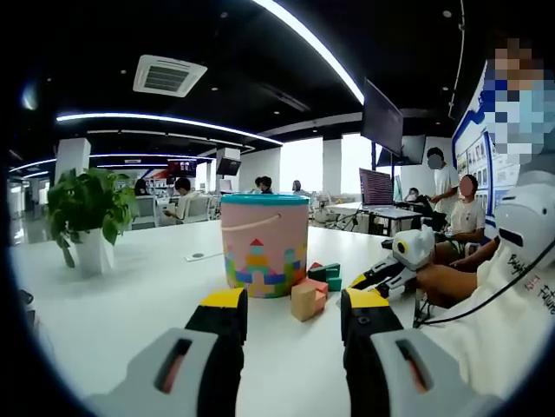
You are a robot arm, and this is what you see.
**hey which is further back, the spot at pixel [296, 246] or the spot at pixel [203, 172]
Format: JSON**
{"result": "spot at pixel [203, 172]"}

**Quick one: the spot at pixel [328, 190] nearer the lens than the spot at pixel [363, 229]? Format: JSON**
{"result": false}

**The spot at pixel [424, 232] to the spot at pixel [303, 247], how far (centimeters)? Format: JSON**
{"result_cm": 25.1}

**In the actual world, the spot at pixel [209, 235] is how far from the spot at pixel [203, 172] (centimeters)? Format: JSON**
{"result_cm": 585.4}

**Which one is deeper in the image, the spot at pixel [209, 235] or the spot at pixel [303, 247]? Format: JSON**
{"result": "spot at pixel [209, 235]"}

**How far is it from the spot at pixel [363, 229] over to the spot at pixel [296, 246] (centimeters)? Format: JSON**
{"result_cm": 271.6}

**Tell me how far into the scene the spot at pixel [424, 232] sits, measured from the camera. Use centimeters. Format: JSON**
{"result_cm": 28.0}

